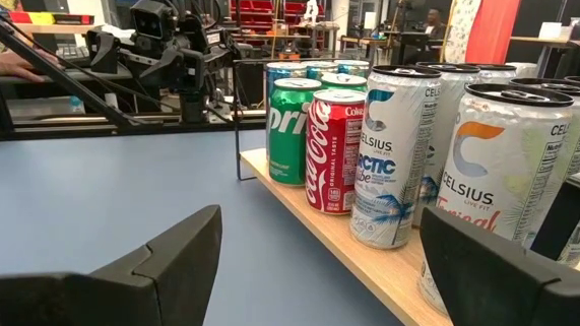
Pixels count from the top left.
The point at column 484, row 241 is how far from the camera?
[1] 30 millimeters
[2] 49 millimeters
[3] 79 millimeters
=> 3
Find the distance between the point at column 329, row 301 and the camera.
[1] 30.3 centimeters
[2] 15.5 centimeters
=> 1
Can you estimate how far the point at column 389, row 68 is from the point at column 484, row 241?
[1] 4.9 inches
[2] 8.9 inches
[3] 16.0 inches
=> 2
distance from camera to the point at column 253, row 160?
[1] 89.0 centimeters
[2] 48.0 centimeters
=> 2
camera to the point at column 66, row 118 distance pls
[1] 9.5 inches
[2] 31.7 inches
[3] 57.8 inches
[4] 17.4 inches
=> 2
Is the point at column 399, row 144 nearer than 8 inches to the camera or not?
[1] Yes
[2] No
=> 2
